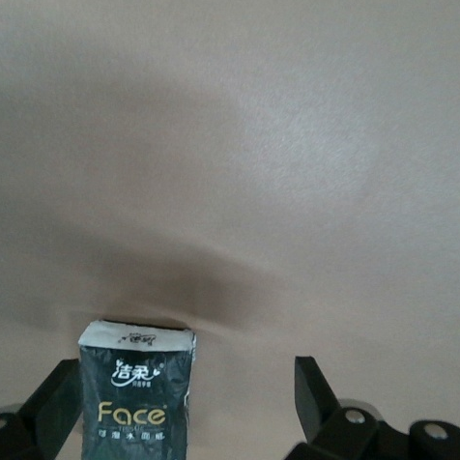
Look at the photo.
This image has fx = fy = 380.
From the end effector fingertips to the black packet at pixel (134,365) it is 1.0 inches.
